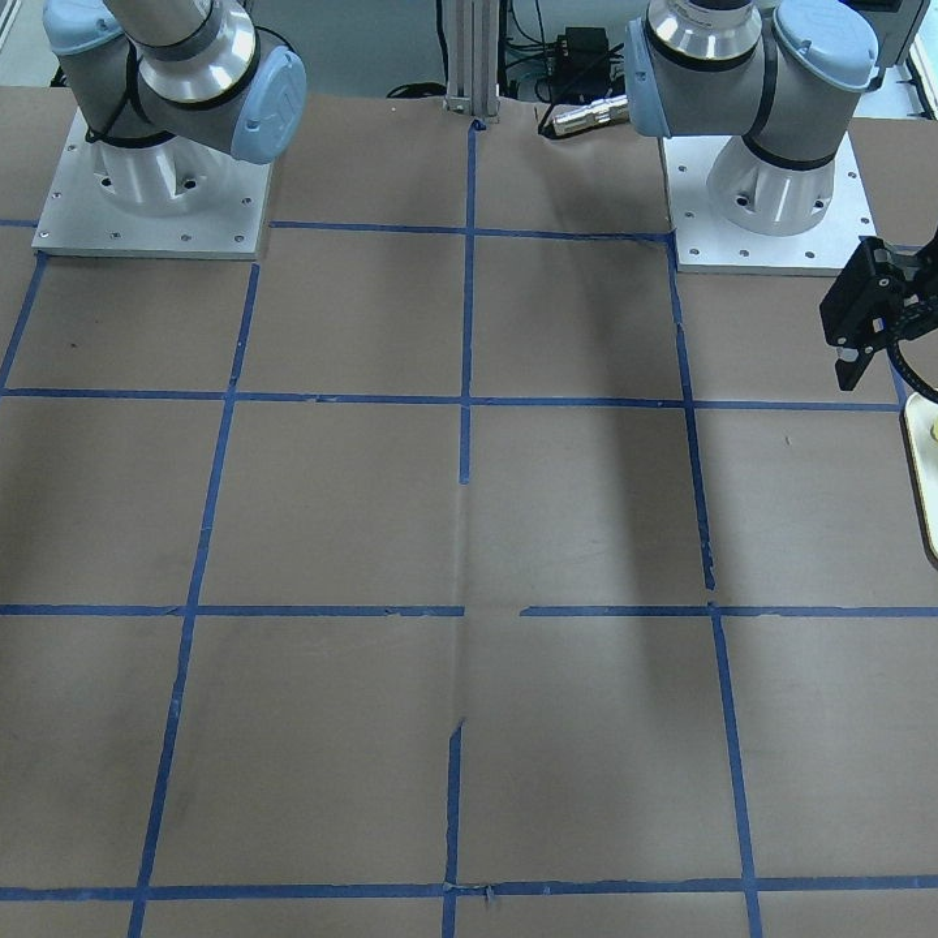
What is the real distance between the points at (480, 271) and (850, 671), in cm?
59.2
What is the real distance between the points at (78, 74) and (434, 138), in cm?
41.3
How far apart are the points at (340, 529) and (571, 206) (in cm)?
50.1
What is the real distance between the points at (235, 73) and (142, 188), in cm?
25.9
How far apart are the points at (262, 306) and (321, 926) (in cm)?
64.3
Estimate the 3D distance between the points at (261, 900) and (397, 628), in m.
0.247
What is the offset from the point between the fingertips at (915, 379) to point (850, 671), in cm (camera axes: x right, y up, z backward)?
5.8, -24.1, -28.4
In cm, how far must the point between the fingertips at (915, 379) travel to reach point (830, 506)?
38.6
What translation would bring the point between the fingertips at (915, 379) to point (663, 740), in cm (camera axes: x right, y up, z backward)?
-12.0, -29.3, -24.3
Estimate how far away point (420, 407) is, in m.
0.961
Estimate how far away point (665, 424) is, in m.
0.969
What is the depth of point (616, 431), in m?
0.957
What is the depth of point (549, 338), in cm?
102.5
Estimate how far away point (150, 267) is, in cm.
104.1
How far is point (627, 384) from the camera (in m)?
0.989
